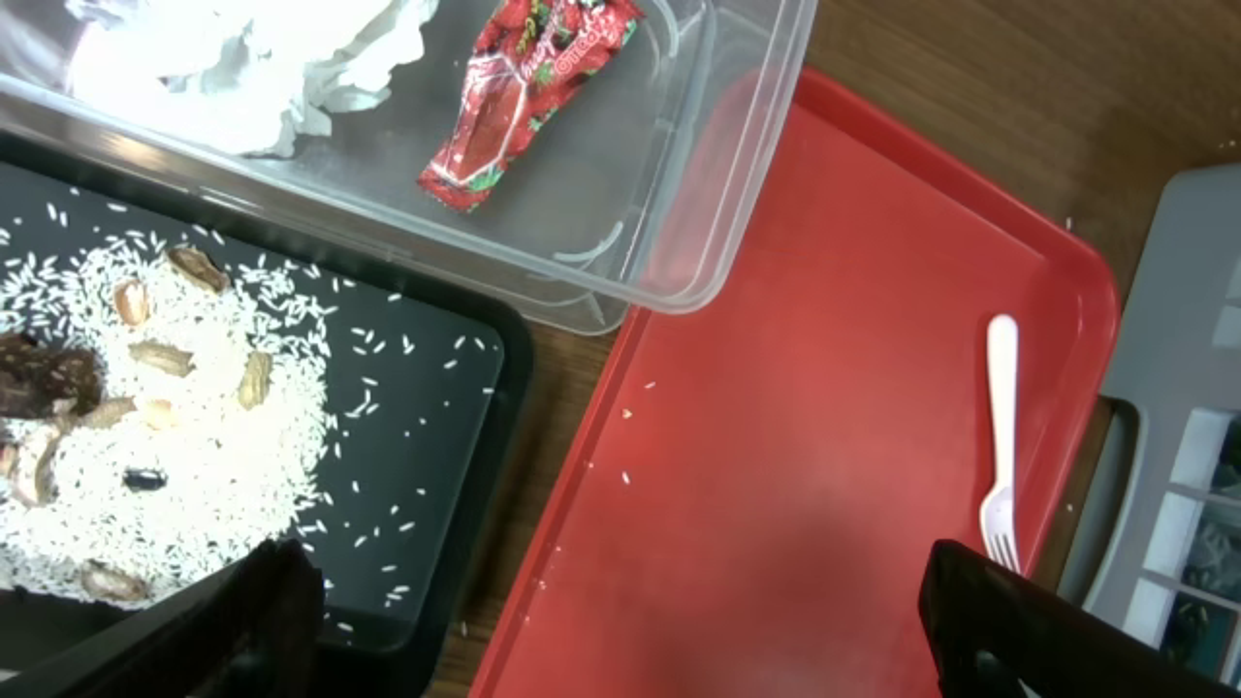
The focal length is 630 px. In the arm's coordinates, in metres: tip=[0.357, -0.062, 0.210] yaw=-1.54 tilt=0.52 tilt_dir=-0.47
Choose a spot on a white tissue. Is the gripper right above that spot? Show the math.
White tissue: at (222, 70)
Spot straight below the gripper: (502, 418)
Offset right in the image ~ -0.115 m
Offset up in the image ~ 0.144 m
Image right, in the arm's axes = (cos(yaw), sin(yaw)) = (cos(-1.54), sin(-1.54)) = (0.031, -1.000)
Image up, in the arm's axes = (-sin(yaw), cos(yaw)) = (1.000, 0.031)
Move = offset right * image right + offset up * image up = -0.115 * (0.031, -1.000) + 0.144 * (1.000, 0.031) = (0.140, 0.119) m
Goal = tip + move = (0.357, -0.062) + (0.140, 0.119) = (0.497, 0.057) m
Distance to move = sqrt(0.140**2 + 0.119**2) = 0.184 m
Lined up (within 0.02 m)? 0.184 >= 0.02, so no
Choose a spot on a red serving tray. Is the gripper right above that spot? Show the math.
Red serving tray: at (778, 464)
Spot straight below the gripper: (502, 418)
Offset right in the image ~ 0.150 m
Offset up in the image ~ -0.030 m
Image right, in the arm's axes = (cos(yaw), sin(yaw)) = (cos(-1.54), sin(-1.54)) = (0.031, -1.000)
Image up, in the arm's axes = (-sin(yaw), cos(yaw)) = (1.000, 0.031)
Move = offset right * image right + offset up * image up = 0.150 * (0.031, -1.000) + (-0.030) * (1.000, 0.031) = (-0.025, -0.151) m
Goal = tip + move = (0.357, -0.062) + (-0.025, -0.151) = (0.332, -0.213) m
Distance to move = sqrt((-0.025)**2 + (-0.151)**2) = 0.153 m
Lined up (within 0.02 m)? 0.153 >= 0.02, so no
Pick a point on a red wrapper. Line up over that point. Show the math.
Red wrapper: at (549, 39)
Spot straight below the gripper: (502, 418)
Offset right in the image ~ 0.018 m
Offset up in the image ~ 0.177 m
Image right, in the arm's axes = (cos(yaw), sin(yaw)) = (cos(-1.54), sin(-1.54)) = (0.031, -1.000)
Image up, in the arm's axes = (-sin(yaw), cos(yaw)) = (1.000, 0.031)
Move = offset right * image right + offset up * image up = 0.018 * (0.031, -1.000) + 0.177 * (1.000, 0.031) = (0.178, -0.013) m
Goal = tip + move = (0.357, -0.062) + (0.178, -0.013) = (0.535, -0.075) m
Distance to move = sqrt(0.178**2 + (-0.013)**2) = 0.178 m
Lined up before moving (within 0.02 m)? 0.178 >= 0.02, so no
